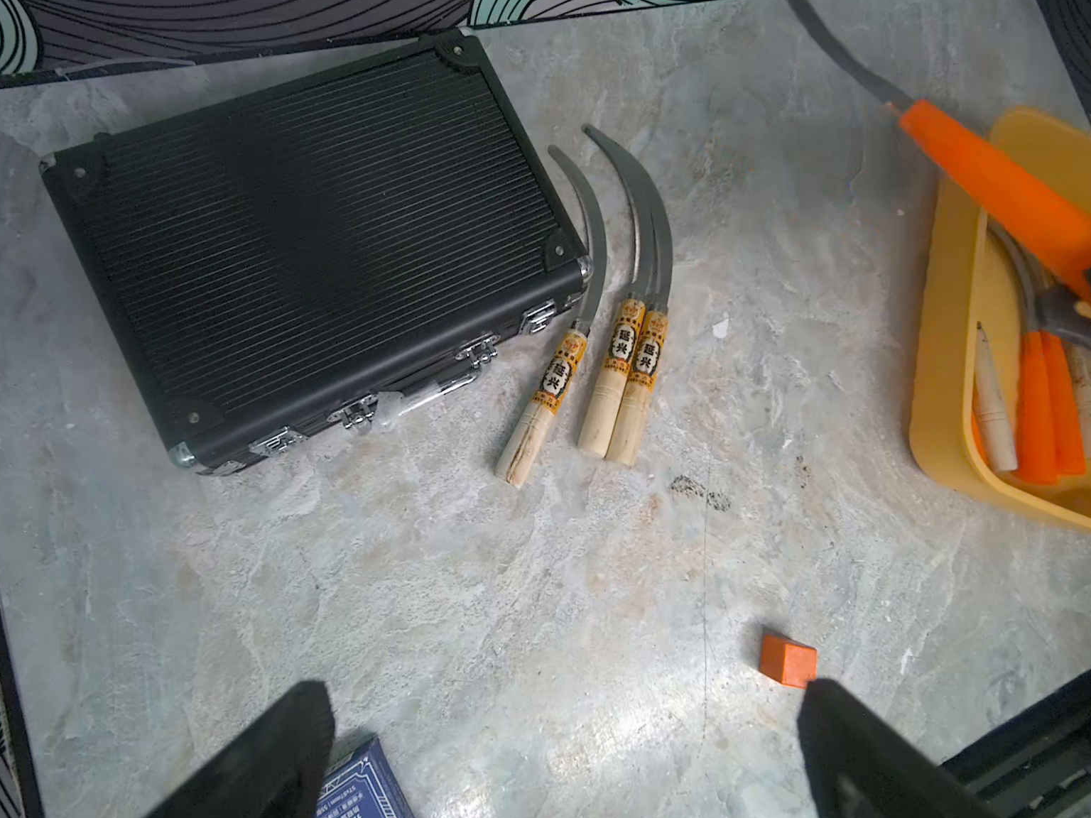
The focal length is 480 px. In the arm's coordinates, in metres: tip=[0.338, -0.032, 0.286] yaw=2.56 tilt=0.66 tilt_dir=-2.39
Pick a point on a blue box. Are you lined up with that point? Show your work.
Blue box: at (361, 803)
Going straight down, the gripper lands at: (500, 562)
Error right in the picture: about -0.088 m
Error up in the picture: about -0.139 m
Picture right, in the arm's axes = (cos(yaw), sin(yaw)) = (cos(2.56), sin(2.56)) = (-0.836, 0.549)
Picture up, in the arm's axes = (-sin(yaw), cos(yaw)) = (-0.549, -0.836)
Move = error right * picture right + error up * picture up = -0.088 * (-0.836, 0.549) + (-0.139) * (-0.549, -0.836) = (0.150, 0.068) m
New position = tip + move = (0.338, -0.032) + (0.150, 0.068) = (0.488, 0.036) m
Length of the move = sqrt(0.150^2 + 0.068^2) = 0.165 m
Lined up (within 0.02 m)? 0.165 >= 0.02, so no
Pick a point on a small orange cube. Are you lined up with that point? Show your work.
Small orange cube: at (788, 664)
Going straight down, the gripper lands at: (500, 562)
Error right in the picture: about 0.223 m
Error up in the picture: about -0.075 m
Picture right, in the arm's axes = (cos(yaw), sin(yaw)) = (cos(2.56), sin(2.56)) = (-0.836, 0.549)
Picture up, in the arm's axes = (-sin(yaw), cos(yaw)) = (-0.549, -0.836)
Move = error right * picture right + error up * picture up = 0.223 * (-0.836, 0.549) + (-0.075) * (-0.549, -0.836) = (-0.145, 0.185) m
New position = tip + move = (0.338, -0.032) + (-0.145, 0.185) = (0.193, 0.153) m
Length of the move = sqrt((-0.145)^2 + 0.185^2) = 0.235 m
Lined up (within 0.02 m)? 0.235 >= 0.02, so no
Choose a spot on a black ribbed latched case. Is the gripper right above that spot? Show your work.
Black ribbed latched case: at (319, 235)
Going straight down, the gripper lands at: (500, 562)
Error right in the picture: about -0.125 m
Error up in the picture: about 0.205 m
Picture right, in the arm's axes = (cos(yaw), sin(yaw)) = (cos(2.56), sin(2.56)) = (-0.836, 0.549)
Picture up, in the arm's axes = (-sin(yaw), cos(yaw)) = (-0.549, -0.836)
Move = error right * picture right + error up * picture up = -0.125 * (-0.836, 0.549) + 0.205 * (-0.549, -0.836) = (-0.008, -0.240) m
New position = tip + move = (0.338, -0.032) + (-0.008, -0.240) = (0.330, -0.272) m
Length of the move = sqrt((-0.008)^2 + (-0.240)^2) = 0.240 m
Lined up (within 0.02 m)? 0.240 >= 0.02, so no
